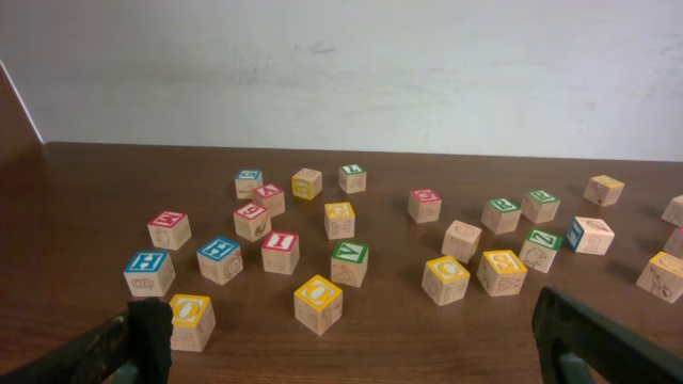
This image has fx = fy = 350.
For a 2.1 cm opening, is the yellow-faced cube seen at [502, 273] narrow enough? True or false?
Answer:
false
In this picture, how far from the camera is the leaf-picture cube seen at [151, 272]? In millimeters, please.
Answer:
308 mm
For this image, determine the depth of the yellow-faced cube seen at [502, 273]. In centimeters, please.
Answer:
32.0 cm
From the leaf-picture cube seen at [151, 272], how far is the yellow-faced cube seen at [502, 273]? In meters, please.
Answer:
0.319 m
